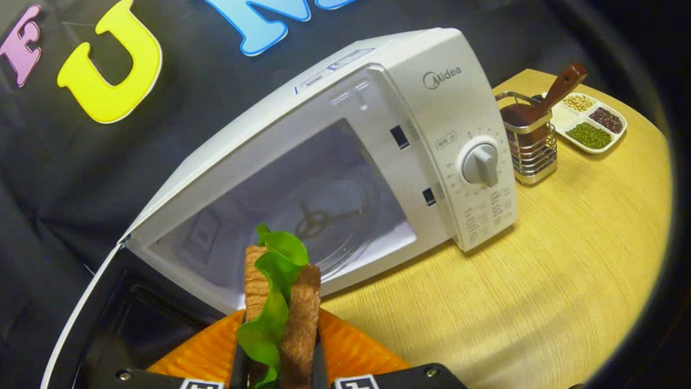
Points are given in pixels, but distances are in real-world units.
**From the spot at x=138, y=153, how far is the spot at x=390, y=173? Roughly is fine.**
Approximately 566 millimeters.

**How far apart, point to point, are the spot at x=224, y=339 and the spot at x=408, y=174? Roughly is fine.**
Approximately 200 millimeters.

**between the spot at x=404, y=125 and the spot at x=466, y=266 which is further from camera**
The spot at x=466, y=266.

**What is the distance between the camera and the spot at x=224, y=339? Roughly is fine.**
Approximately 92 millimeters.

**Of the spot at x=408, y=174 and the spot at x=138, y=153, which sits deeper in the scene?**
The spot at x=138, y=153.

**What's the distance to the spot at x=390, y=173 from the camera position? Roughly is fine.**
Approximately 229 millimeters.

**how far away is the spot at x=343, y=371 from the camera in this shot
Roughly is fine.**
Approximately 79 millimeters.

